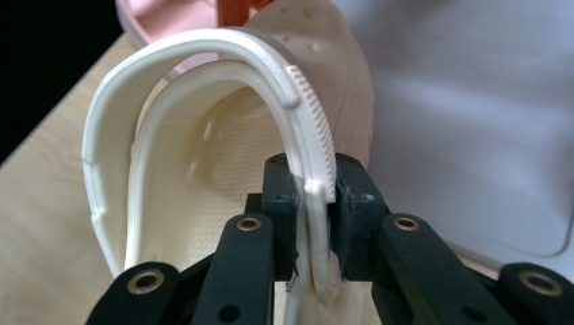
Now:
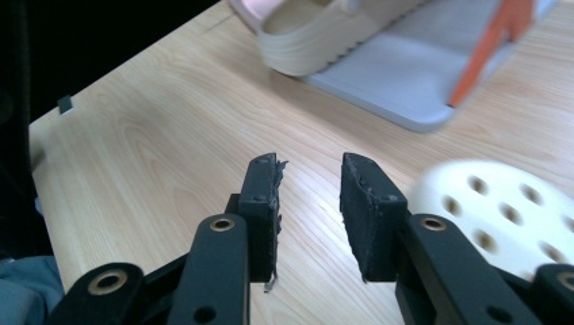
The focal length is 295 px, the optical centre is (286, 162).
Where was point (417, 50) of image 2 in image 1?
[462, 101]
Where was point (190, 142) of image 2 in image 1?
out of view
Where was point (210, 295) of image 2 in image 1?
on the gripper
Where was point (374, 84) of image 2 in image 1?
[417, 185]
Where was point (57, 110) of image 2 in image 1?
out of view
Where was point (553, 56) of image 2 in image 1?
out of view
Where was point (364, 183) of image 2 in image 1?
on the gripper
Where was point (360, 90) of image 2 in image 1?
[398, 200]
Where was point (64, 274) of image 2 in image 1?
out of view
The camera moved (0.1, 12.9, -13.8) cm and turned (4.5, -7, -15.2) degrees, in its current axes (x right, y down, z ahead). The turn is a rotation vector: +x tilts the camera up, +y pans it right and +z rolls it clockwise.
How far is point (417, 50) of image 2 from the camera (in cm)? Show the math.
Same point in image 1: (462, 101)
Lens distortion: small
Corrected for the turn = (462, 101) rotated by (-4.5, 7, 15.2) degrees = (521, 177)
Shift in y = 177 - 50 = 127 px
Pixels from centre = 177 - 162 = 15 px
Depth = (focal length × move down - pixels from centre × move ahead) / shift = (295 × 12.9 - 15 × (-13.8)) / 127 = (3805.5 - (-207)) / 127 = 4012.5 / 127 = 31.6 cm
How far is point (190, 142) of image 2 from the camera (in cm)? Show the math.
Same point in image 1: out of view, so can't triangulate
Estimated depth ≈ 33.3 cm
